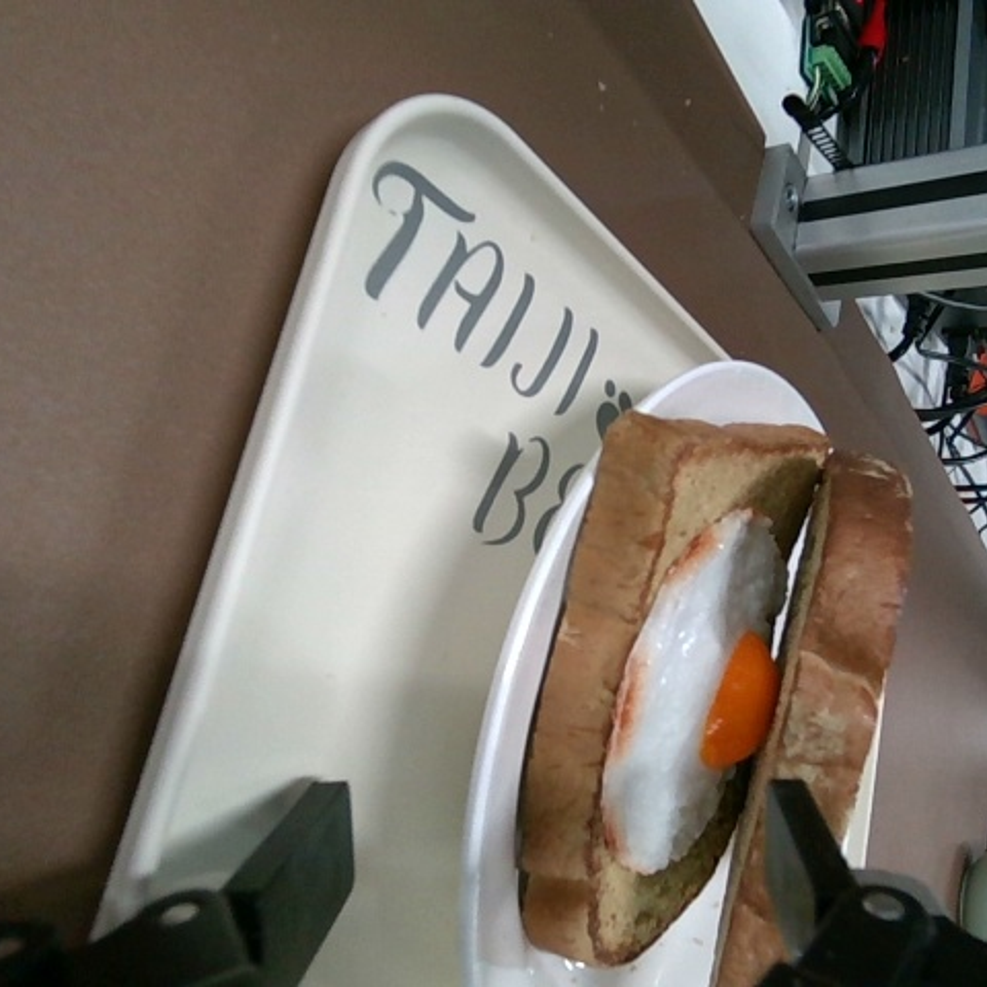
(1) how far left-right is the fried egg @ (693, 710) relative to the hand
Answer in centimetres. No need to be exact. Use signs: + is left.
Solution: -3
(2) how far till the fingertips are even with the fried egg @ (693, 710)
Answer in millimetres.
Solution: 12
